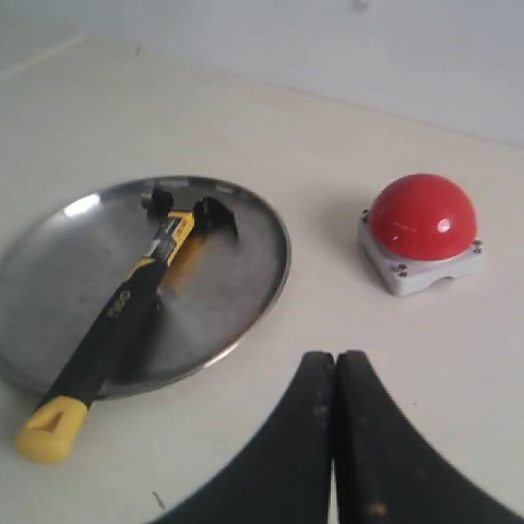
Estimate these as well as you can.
### Not the length, the width: how wide is the handle at pixel column 46, row 437?
[A] 0.01 meters
[B] 0.03 meters
B

### Of the red dome at pixel column 423, row 215 and the handle at pixel column 46, row 437, which lies nearer to the camera?
[A] the handle
[B] the red dome
A

### distance the handle at pixel column 46, row 437 and the red dome at pixel column 423, row 215
[A] 0.30 meters
[B] 0.11 meters
[C] 0.18 meters
A

### In the real world, how long is the handle at pixel column 46, row 437?
[A] 0.13 meters
[B] 0.07 meters
[C] 0.23 meters
C

### Jaw opening for the red dome at pixel column 423, row 215?
[A] 0.05 meters
[B] 0.03 meters
[C] 0.09 meters
C

